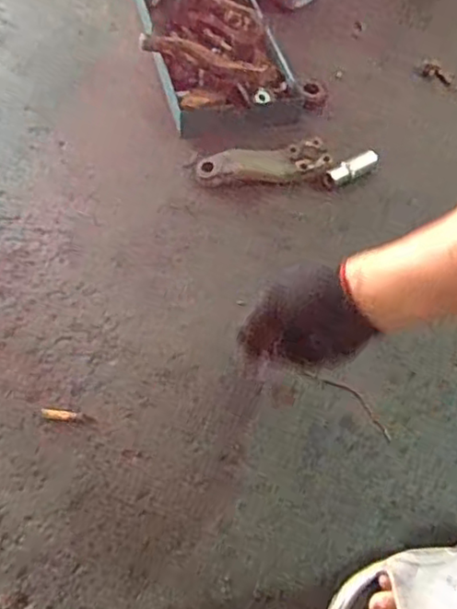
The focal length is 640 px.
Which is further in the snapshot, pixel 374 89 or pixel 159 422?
pixel 374 89

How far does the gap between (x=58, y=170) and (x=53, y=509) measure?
44.5 cm

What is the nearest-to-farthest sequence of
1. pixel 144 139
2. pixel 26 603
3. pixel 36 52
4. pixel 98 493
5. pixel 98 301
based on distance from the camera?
1. pixel 26 603
2. pixel 98 493
3. pixel 98 301
4. pixel 144 139
5. pixel 36 52

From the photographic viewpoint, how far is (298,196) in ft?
2.771

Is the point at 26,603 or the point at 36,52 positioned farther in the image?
the point at 36,52

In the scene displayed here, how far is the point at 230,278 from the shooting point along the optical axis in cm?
78.5

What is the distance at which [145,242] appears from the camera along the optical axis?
80.4cm

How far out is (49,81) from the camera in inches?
38.04

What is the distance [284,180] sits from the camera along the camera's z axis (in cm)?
85.0

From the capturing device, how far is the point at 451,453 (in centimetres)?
67.2

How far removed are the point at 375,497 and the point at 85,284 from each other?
1.319 feet

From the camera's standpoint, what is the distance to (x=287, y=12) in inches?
42.80

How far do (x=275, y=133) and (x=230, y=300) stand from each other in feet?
1.005

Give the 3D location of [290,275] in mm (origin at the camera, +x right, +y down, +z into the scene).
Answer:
(77, -37, 788)

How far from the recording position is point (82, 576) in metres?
0.595

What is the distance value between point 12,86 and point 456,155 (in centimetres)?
66.6

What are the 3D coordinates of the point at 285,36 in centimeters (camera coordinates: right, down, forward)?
(9.3, -44.2, 104.1)

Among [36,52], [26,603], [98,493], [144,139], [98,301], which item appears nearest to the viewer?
[26,603]

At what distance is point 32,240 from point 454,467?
55.2 centimetres

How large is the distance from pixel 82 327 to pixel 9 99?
1.368 ft

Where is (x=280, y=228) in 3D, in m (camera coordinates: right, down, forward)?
(0.068, -0.099, 0.827)

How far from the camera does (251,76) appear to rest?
929 mm

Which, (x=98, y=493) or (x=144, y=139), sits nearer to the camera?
(x=98, y=493)
